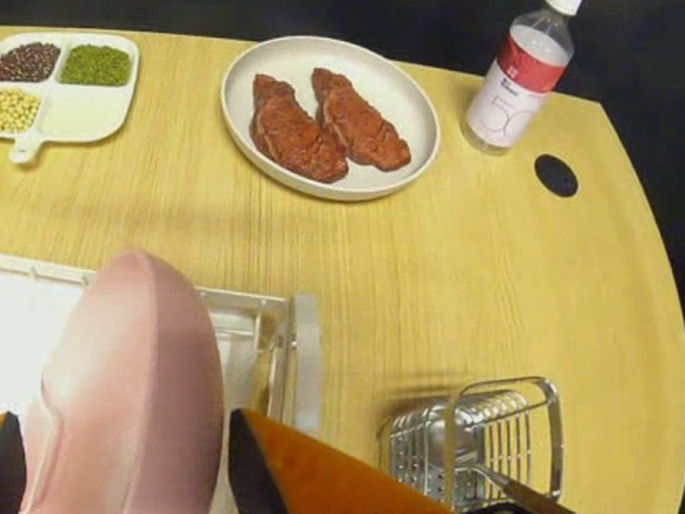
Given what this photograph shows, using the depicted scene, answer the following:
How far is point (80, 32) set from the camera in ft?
1.408

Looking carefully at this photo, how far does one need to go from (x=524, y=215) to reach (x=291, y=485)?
40.4 centimetres

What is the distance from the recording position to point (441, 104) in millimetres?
516

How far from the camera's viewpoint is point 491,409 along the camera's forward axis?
31.4 centimetres

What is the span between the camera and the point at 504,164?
0.491 m

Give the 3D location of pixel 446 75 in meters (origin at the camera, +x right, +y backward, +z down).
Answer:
(0.125, -0.547, -0.210)

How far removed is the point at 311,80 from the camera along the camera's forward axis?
469 millimetres

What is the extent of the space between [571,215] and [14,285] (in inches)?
18.47

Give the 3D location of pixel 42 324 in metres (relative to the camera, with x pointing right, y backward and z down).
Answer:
(-0.177, -0.288, 0.051)

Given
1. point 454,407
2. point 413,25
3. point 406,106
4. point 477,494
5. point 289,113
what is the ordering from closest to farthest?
1. point 454,407
2. point 477,494
3. point 289,113
4. point 406,106
5. point 413,25

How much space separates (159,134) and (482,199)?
281 mm

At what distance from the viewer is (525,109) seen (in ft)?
1.461

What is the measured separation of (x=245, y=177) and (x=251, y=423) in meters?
0.296

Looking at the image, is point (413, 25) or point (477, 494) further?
point (413, 25)

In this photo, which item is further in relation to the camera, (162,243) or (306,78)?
(306,78)

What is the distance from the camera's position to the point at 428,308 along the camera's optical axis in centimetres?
39.0

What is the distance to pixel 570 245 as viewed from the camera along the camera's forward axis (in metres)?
0.460

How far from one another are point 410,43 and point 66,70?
0.385 meters

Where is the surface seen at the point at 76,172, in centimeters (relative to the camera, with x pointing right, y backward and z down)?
(-19.6, -36.3, -7.2)

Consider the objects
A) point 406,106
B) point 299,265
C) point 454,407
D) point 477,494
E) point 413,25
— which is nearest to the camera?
point 454,407

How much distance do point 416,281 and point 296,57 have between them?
0.850ft

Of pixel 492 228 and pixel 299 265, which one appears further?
pixel 492 228

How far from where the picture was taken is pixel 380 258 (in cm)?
39.9
